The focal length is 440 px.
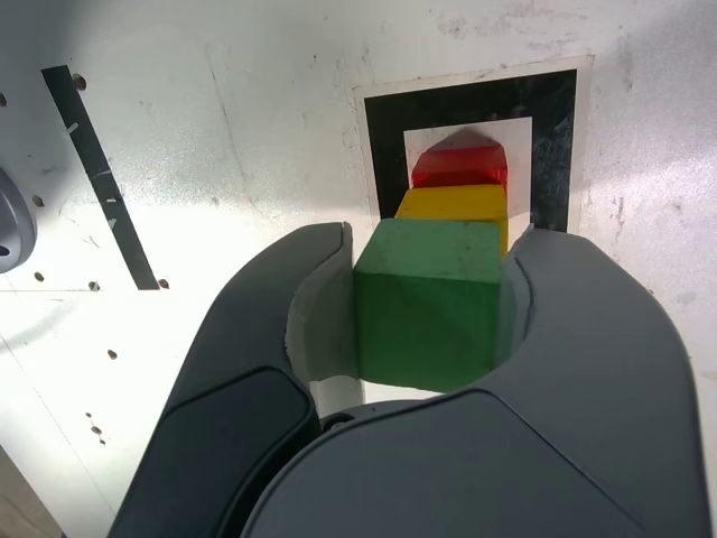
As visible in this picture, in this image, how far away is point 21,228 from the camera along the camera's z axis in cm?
30.8

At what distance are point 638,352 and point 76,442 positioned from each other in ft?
1.733

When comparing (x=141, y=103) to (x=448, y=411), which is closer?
(x=448, y=411)

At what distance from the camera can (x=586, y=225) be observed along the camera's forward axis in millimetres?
220

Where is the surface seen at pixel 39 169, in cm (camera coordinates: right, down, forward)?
(-21.1, -6.7, 28.9)

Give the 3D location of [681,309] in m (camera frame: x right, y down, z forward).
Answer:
(0.172, 0.021, 0.228)

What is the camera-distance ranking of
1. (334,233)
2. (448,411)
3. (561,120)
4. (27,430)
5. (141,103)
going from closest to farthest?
(448,411) → (334,233) → (561,120) → (141,103) → (27,430)

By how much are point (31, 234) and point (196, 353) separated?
1.041 feet

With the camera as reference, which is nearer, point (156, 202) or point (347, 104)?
point (347, 104)

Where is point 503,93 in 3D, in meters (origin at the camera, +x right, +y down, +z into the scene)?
(0.069, -0.082, 0.201)

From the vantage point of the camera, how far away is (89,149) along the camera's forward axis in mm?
272

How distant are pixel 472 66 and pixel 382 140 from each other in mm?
54

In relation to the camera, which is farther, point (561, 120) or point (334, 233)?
point (561, 120)

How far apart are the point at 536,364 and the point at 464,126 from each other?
0.561 feet

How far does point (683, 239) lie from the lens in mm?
211

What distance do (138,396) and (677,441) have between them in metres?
0.410

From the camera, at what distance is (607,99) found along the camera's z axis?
192 millimetres

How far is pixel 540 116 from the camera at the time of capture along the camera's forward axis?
0.663 feet

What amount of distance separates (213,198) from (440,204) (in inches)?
6.13

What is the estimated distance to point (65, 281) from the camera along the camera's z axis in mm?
335

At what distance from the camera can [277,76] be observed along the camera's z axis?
0.732 ft

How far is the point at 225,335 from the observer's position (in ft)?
0.270

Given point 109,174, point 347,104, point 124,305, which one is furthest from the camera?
point 124,305
